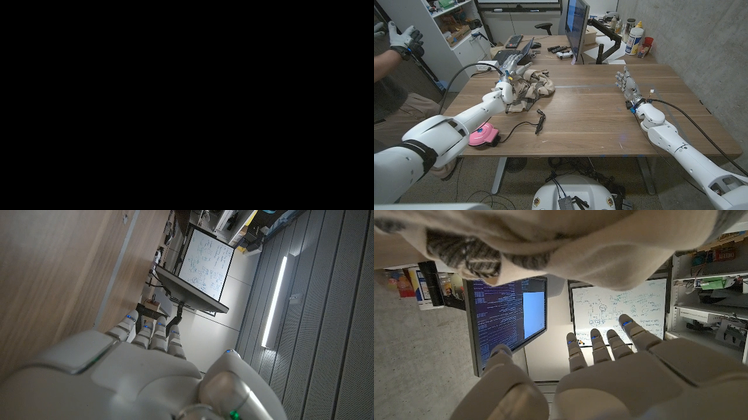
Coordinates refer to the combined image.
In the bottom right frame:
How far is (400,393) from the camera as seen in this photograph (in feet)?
2.698

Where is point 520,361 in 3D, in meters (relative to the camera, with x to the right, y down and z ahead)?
(-0.671, 0.714, 2.315)

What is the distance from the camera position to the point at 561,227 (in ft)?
0.207

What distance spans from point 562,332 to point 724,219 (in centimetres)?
221.8

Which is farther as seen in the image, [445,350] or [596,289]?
[596,289]

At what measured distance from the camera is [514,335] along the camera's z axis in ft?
2.388

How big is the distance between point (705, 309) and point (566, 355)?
5.931 feet

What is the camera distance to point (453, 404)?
3.696 ft

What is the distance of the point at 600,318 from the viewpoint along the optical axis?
1.882 meters

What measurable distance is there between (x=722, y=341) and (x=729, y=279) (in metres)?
0.572

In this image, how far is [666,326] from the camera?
178.0cm

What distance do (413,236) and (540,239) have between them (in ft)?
0.394

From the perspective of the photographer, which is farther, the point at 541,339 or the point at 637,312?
the point at 541,339

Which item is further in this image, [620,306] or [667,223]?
[620,306]

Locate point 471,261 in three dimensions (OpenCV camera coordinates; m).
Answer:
(-0.076, -0.042, 0.126)

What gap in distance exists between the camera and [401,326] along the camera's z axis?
2.844 feet

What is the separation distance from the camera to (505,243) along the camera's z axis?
0.070 m
